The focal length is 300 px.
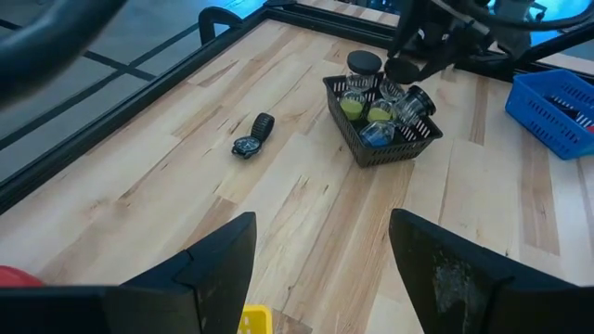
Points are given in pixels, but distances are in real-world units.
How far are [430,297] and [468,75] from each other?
616 millimetres

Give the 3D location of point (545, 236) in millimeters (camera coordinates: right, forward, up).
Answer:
(289, 350, -78)

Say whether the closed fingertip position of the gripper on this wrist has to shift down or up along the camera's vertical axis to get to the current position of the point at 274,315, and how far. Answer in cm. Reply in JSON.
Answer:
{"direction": "down", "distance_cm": 11.7}

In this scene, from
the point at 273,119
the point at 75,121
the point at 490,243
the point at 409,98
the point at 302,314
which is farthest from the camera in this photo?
the point at 75,121

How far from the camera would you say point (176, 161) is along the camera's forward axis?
1.296 ft

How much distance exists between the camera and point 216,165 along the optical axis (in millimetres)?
394

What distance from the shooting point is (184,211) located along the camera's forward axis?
34.7 centimetres

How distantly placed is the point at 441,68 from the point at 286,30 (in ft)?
1.339

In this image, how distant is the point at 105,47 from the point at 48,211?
2.448m

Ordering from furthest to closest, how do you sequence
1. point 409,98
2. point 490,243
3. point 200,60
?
point 200,60 → point 409,98 → point 490,243

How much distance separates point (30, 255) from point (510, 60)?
77.0 cm

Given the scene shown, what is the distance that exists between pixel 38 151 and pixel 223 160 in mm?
1667

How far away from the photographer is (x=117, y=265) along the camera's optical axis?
30.1cm

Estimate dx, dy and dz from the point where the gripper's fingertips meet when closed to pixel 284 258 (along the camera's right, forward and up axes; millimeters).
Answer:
(-25, 206, -74)

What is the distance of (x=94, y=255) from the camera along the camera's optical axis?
306 millimetres

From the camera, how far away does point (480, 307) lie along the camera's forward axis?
0.062 m

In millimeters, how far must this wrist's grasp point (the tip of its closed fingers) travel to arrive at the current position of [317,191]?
266

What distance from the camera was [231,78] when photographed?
52.7 cm

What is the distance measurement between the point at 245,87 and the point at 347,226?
0.303m

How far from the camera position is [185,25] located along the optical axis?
2547 millimetres

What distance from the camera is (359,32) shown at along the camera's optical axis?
63.9 centimetres

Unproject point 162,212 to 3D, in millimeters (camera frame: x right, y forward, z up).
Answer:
(-156, 343, -49)

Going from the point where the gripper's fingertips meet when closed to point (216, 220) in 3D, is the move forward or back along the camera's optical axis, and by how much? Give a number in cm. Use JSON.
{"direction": "forward", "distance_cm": 23.2}

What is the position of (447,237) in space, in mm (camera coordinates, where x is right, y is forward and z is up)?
(40, 81, -18)

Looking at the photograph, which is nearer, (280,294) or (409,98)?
(280,294)

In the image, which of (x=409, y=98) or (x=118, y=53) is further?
(x=118, y=53)

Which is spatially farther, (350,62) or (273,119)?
(273,119)
